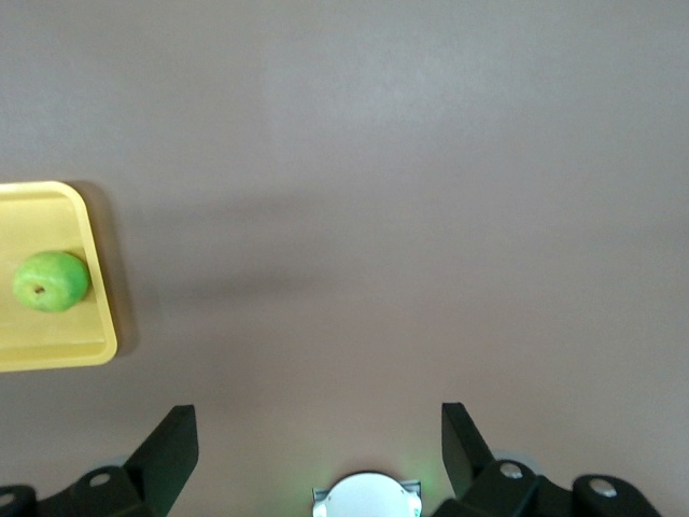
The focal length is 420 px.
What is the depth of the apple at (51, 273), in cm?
54.6
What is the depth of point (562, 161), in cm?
57.4
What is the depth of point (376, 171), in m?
0.568
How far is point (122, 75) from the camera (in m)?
0.522
